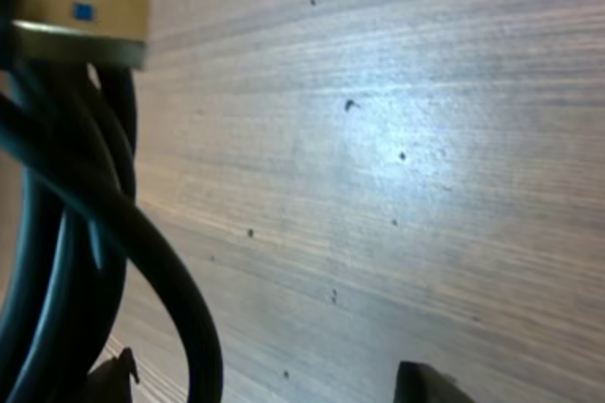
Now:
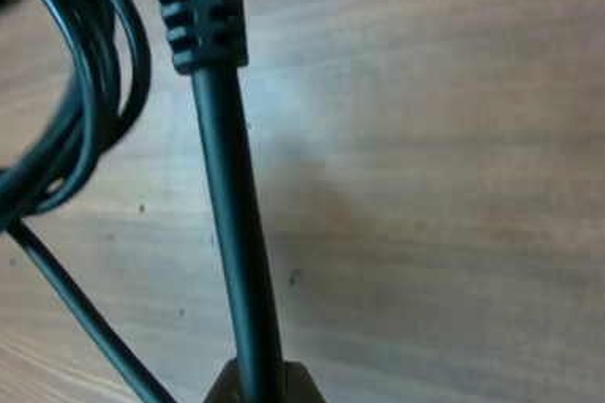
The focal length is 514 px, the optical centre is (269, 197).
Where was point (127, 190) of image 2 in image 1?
[236, 206]
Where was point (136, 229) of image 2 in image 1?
[242, 257]
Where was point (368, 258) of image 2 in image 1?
[567, 394]
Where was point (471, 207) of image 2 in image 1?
out of view
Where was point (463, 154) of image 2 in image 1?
out of view
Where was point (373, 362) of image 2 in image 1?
out of view
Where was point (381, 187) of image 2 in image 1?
out of view
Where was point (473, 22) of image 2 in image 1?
out of view
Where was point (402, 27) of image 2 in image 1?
out of view
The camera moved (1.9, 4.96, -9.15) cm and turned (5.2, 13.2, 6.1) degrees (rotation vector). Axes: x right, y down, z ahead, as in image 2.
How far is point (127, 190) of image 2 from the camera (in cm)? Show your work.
Match in image 1: (236, 206)
Lens distortion: small
With the camera's turn undone = (236, 206) rotated by (-5.2, -13.2, -6.1) degrees = (116, 265)
Disparity in y = 265 - 190 = 75 px
Pixels from centre = 265 - 197 = 68 px
Depth = (focal length * move down - pixels from centre * move ahead) / disparity = (514 * 4.96 - 68 * (-9.15)) / 75 = (2549.44 - (-622.2)) / 75 = 3171.64 / 75 = 42.3 cm
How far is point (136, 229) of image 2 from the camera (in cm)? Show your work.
Match in image 1: (242, 257)
Lens distortion: small
With the camera's turn undone = (242, 257) rotated by (-5.2, -13.2, -6.1) degrees = (128, 318)
Disparity in y = 318 - 229 = 89 px
Pixels from centre = 318 - 197 = 121 px
Depth = (focal length * move down - pixels from centre * move ahead) / disparity = (514 * 4.96 - 121 * (-9.15)) / 89 = (2549.44 - (-1107.15)) / 89 = 3656.59 / 89 = 41.1 cm
